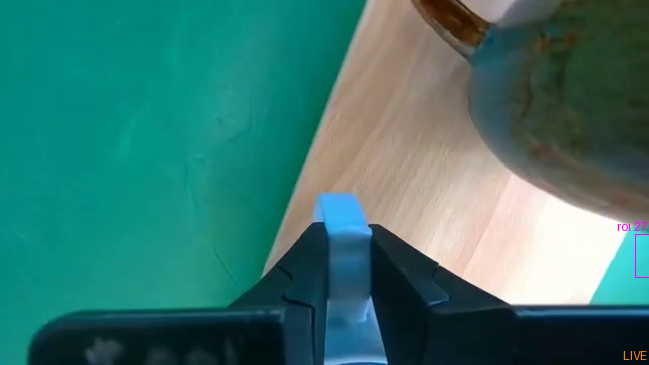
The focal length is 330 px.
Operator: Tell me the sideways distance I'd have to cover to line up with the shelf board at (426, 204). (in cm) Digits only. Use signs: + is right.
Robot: 4.5
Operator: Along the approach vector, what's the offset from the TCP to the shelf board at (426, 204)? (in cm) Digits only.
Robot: 6.9
